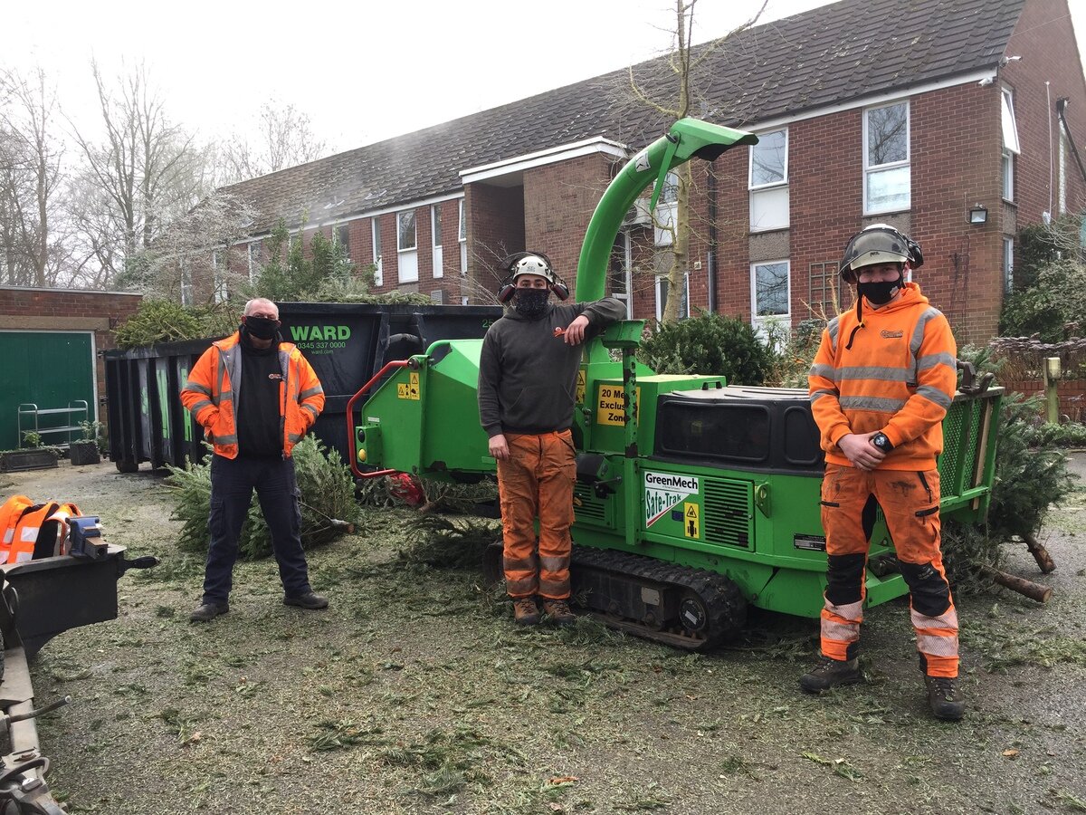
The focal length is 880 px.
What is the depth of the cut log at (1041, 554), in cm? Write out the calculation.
Endpoints: (1027, 534), (1052, 573)
Physical size: about 30.5 cm
Size in the image = sqrt((1052 - 1027)^2 + (573 - 534)^2) = 46 px
Depth = focal length * physical size / size in the image = 880 * 30.5 / 46 = 583.5 cm
